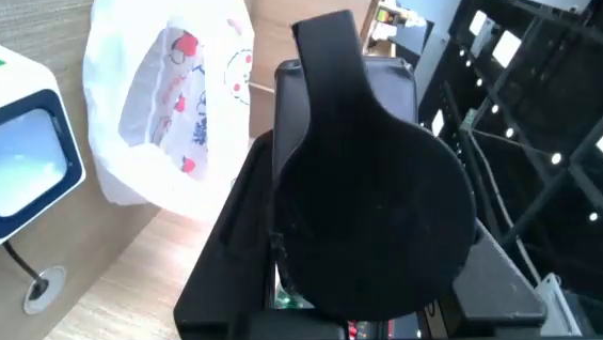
How far is the point at [142, 2] from me, looking through this camera in centimeters? A rough figure will do. Write numbers in words.
Answer: Thirty-three centimetres.
what depth is the point at [175, 46] at
Report lengths in centimeters. A rough figure will do. Write numbers in words.
Answer: Fifty centimetres.
How far apart are the point at [212, 40] and the point at [105, 268] in real space, point to point in centimeters? A rough figure will do. Write numbers in words.
Answer: Thirty-seven centimetres.
Do you think the point at [212, 307] or the point at [212, 40] is closer to the camera?
Answer: The point at [212, 307].
The point at [45, 248] is it farther from camera than the point at [94, 320]?
Answer: No.
Compute the depth of the point at [105, 268] in camera coordinates. Report lengths in centimeters. A rough figure will do. Write numbers in words.
Answer: Fifty-two centimetres.
